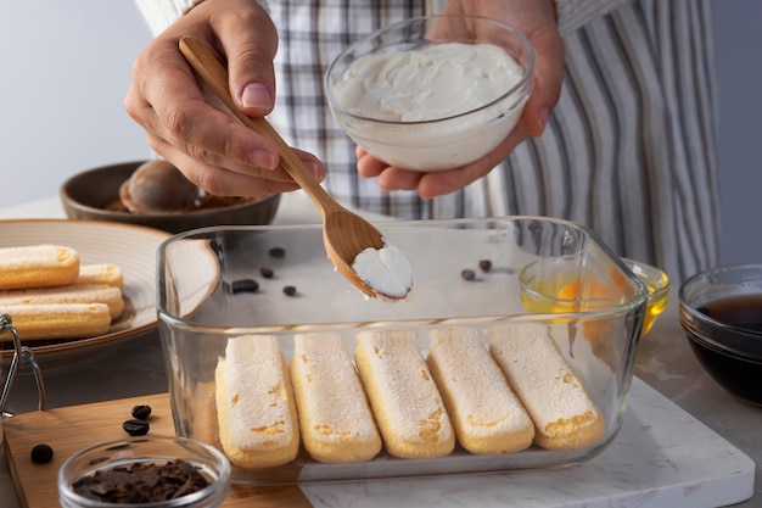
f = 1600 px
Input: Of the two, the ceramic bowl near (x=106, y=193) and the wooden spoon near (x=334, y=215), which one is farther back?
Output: ceramic bowl
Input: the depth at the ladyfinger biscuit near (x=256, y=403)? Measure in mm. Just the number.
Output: 683
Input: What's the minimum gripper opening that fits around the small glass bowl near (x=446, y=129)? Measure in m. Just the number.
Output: 0.104
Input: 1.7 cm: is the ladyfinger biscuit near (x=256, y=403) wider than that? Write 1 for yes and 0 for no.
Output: 1
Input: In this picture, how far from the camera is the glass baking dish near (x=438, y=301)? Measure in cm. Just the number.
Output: 83.8
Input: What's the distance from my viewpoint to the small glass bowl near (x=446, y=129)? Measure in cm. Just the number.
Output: 80.2
